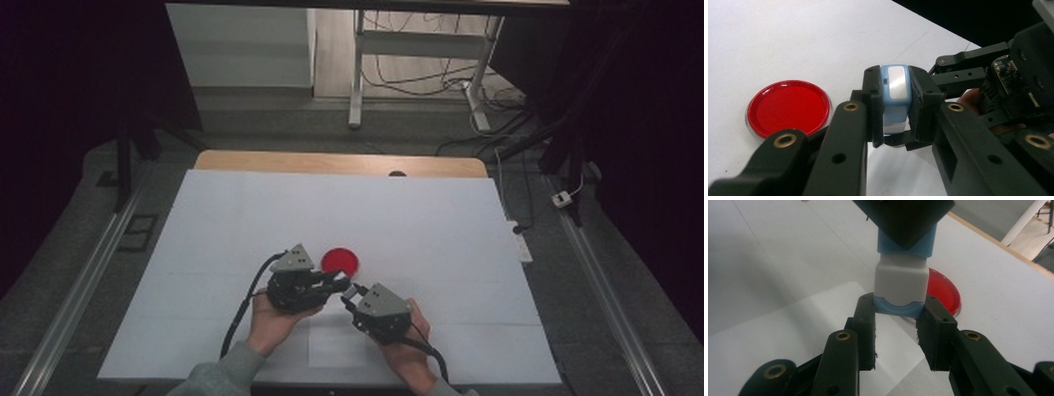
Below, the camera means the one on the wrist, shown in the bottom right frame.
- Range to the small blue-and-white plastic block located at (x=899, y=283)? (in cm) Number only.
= 7.2
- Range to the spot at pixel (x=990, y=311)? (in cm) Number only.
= 21.5
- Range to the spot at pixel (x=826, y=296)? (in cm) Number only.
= 16.9
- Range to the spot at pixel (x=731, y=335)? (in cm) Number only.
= 12.6
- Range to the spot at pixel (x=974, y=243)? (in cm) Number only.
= 33.6
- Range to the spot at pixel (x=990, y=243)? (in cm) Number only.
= 35.5
